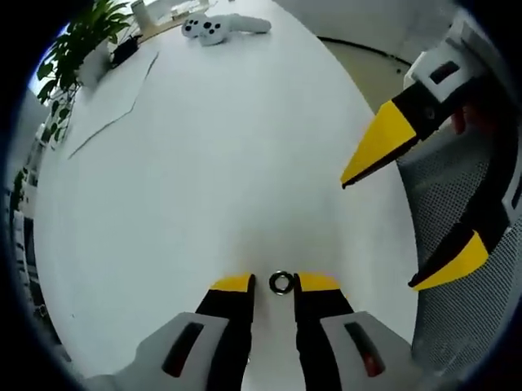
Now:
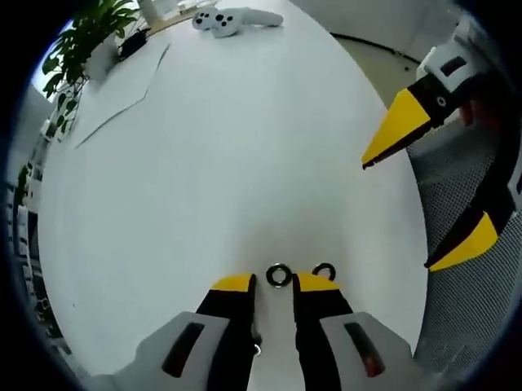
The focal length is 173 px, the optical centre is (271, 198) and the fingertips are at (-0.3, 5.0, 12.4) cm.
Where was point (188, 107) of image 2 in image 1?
[177, 116]
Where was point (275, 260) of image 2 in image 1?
[274, 268]
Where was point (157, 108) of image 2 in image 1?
[148, 117]
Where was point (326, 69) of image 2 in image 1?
[314, 77]
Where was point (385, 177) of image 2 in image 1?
[374, 187]
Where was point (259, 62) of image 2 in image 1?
[248, 70]
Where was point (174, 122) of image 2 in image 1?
[164, 132]
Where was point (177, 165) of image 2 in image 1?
[169, 175]
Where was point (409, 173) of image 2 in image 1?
[398, 183]
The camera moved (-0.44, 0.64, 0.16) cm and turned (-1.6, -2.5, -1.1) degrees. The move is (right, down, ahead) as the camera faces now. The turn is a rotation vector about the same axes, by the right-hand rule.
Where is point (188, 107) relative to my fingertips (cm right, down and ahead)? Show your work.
In image 1: (177, 116)
Lens distortion: too large to triangulate
Depth ≈ 16.2 cm
Right of the camera ≈ -9.4 cm
Down from the camera ≈ -10.5 cm
Offset = (right, down, depth) - fingertips = (-9.4, -10.5, 16.2) - (-0.3, 5.0, 12.4) = (-9.1, -15.5, 3.8) cm
If I closed now, would that point be between the fingertips? no
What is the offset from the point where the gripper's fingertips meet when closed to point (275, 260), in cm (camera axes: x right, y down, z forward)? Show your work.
In image 1: (274, 268)
Lens distortion: small
Without the rotation = (274, 268) rotated by (1.6, 2.5, 1.1) degrees = (280, 263)
Disparity in x = 280 - 275 = 5 px, too small to triangulate
Depth ≈ 12.7 cm
Right of the camera ≈ 0.3 cm
Down from the camera ≈ 4.8 cm
Offset = (right, down, depth) - fingertips = (0.3, 4.8, 12.7) - (-0.3, 5.0, 12.4) = (0.6, -0.2, 0.3) cm
If I closed now, would that point be between the fingertips? yes
